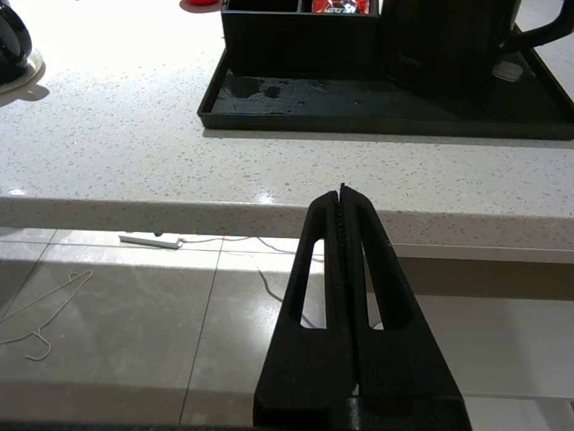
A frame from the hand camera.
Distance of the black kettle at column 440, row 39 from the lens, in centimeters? Approx. 37.0 cm.
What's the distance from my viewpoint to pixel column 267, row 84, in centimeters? Approx. 42.0 cm.
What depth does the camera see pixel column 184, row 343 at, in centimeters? Approx. 122.7 cm.
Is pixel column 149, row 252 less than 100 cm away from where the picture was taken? Nope.
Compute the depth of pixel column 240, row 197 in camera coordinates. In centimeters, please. Approx. 30.7 cm.
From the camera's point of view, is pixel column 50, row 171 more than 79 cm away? Nope.
